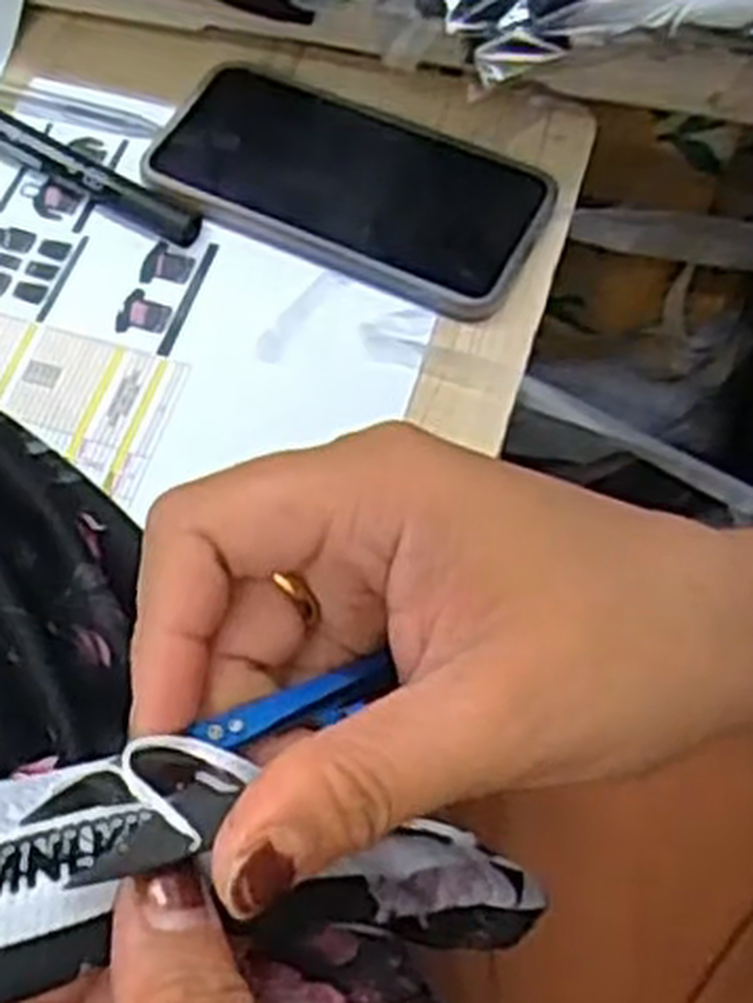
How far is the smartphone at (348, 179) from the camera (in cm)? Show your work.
Edge pixels: (172, 118), (524, 257)
Real size across the view ≈ 16.3 cm
Size in the image = √((524 - 172)² + (257 - 118)²) = 378 px
Focal length ≈ 1240 px
Depth = focal length · real size / size in the image = 1240 · 16.3 / 378 = 53.5 cm
